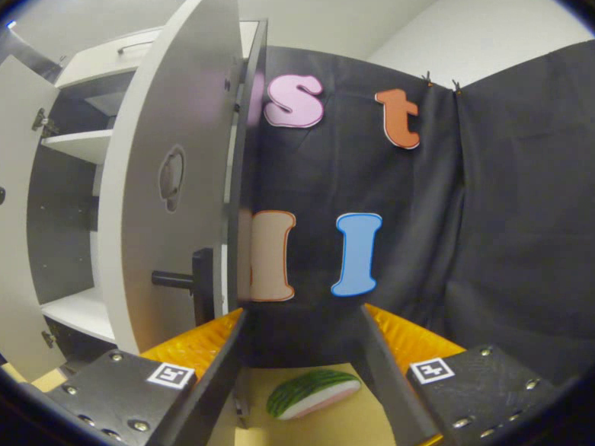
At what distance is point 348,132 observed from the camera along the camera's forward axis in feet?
2.436

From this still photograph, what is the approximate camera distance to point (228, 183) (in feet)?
1.118

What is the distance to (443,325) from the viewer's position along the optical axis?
32.17 inches

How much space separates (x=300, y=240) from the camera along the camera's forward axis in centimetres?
73.9

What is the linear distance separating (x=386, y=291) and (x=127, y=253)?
866 mm

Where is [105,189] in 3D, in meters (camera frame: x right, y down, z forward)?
(-0.088, -0.016, 0.086)

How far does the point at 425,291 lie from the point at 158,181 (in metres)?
0.973

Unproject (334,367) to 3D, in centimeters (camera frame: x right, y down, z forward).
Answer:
(14.1, 64.9, 79.7)

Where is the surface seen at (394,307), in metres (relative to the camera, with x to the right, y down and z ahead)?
(0.361, 0.367, 0.820)

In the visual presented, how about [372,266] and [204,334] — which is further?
[372,266]

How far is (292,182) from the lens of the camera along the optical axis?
0.720 m

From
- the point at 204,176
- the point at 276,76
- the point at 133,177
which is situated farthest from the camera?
the point at 276,76

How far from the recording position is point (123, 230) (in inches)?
3.60

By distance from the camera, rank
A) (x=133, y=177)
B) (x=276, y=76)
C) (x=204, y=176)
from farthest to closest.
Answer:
(x=276, y=76) > (x=204, y=176) > (x=133, y=177)

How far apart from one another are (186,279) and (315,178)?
648 millimetres

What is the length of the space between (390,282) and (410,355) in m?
0.808

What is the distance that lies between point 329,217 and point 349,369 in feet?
2.268

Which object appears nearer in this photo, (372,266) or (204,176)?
(204,176)

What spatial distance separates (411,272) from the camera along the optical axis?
80.7 centimetres

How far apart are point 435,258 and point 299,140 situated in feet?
2.297

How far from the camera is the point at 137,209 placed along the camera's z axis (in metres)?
0.104

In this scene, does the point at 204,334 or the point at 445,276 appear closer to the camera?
the point at 204,334

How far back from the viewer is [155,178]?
0.404ft
